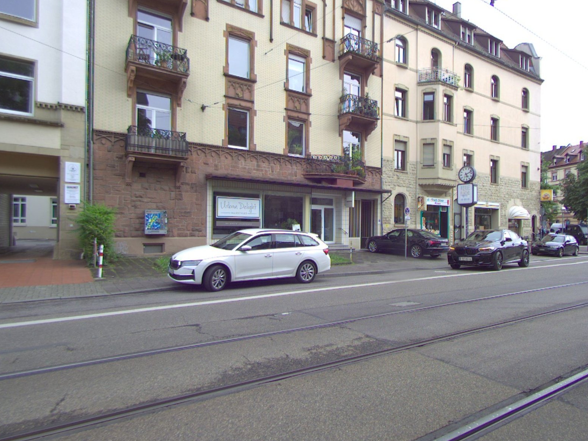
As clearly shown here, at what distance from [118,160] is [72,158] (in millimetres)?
1667

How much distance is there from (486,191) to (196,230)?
24.5 metres

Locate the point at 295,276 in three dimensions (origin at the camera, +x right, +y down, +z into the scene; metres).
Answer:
(0.06, 1.53, 10.46)

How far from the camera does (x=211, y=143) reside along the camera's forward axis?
17769mm

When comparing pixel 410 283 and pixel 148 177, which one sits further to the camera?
pixel 148 177

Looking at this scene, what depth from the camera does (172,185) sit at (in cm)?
1689

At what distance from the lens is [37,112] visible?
14342mm

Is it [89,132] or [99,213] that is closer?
[99,213]

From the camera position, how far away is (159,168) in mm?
16611

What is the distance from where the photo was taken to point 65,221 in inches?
570

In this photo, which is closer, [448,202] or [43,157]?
[43,157]

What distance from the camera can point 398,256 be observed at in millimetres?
17827

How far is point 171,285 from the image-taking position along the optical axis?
9.56m

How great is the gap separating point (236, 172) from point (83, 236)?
294 inches

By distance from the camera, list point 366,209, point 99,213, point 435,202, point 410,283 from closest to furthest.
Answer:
point 410,283 < point 99,213 < point 366,209 < point 435,202

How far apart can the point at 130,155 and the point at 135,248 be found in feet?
12.5

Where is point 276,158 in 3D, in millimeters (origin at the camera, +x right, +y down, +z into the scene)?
(-922, -3170, 19694)

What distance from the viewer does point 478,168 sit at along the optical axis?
2980 centimetres

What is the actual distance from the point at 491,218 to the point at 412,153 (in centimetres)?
1144

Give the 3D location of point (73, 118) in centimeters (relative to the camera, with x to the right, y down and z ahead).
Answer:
(-864, -384, 1470)

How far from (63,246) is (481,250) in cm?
1639

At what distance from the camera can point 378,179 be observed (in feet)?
77.8

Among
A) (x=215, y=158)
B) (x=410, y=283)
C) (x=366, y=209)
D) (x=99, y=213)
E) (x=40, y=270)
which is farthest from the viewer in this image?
(x=366, y=209)
